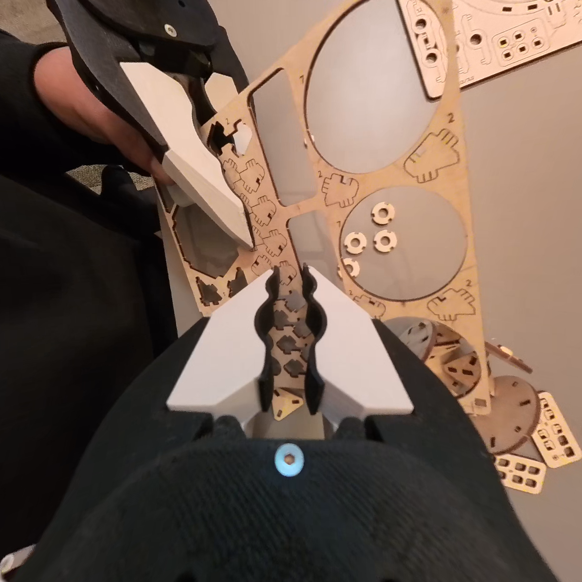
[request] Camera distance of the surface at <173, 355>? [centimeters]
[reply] 7.8 cm.
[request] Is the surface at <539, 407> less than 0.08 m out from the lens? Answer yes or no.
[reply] No.
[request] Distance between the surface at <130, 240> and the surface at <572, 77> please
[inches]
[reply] 15.4 in.
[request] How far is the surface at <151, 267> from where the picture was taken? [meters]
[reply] 0.247 m.
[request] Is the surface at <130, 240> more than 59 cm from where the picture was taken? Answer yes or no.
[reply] No.
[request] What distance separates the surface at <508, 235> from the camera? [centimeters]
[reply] 18.4 cm.
